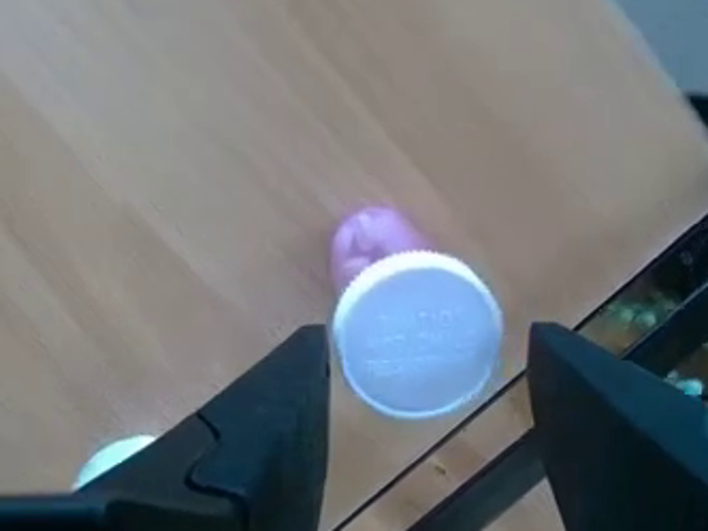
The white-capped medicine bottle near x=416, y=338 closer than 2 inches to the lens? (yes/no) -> no
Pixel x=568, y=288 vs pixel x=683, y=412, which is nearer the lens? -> pixel x=683, y=412
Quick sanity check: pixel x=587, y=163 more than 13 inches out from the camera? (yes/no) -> no
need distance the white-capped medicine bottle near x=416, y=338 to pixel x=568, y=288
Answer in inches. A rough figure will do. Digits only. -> 3
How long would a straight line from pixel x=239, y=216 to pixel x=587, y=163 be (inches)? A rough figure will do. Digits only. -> 3
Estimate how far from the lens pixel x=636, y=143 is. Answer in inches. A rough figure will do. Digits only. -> 7
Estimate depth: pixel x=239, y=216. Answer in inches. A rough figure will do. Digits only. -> 6
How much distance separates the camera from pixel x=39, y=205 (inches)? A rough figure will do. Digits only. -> 6
